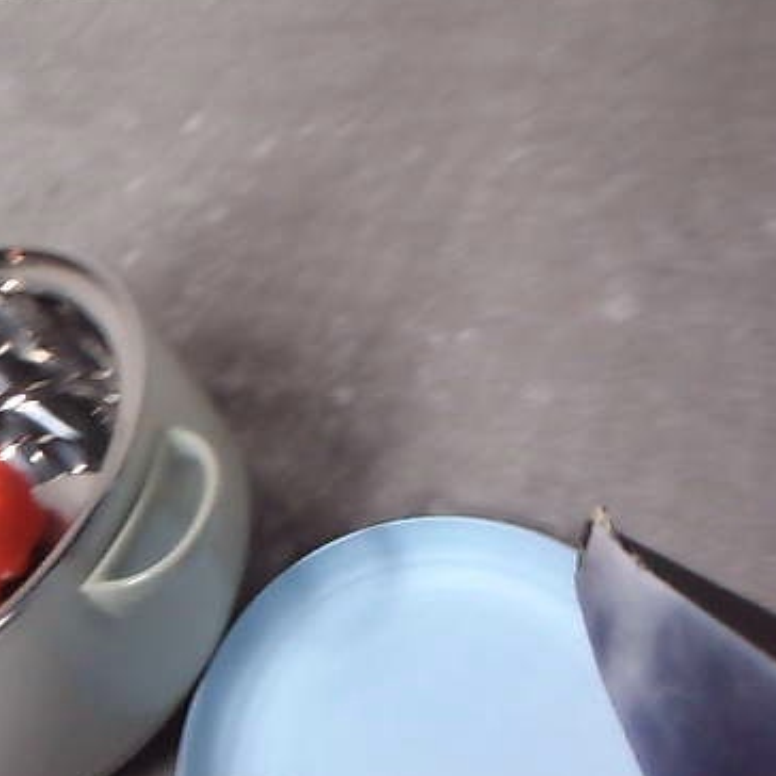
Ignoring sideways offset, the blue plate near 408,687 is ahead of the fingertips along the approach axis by 206 mm.
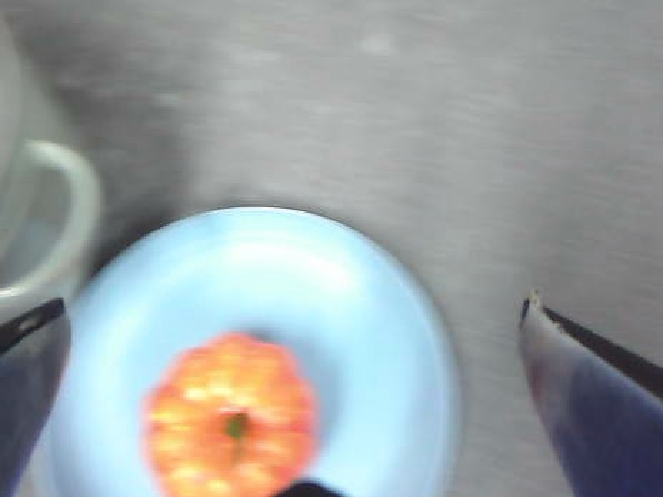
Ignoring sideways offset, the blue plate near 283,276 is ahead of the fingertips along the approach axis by 204 mm.
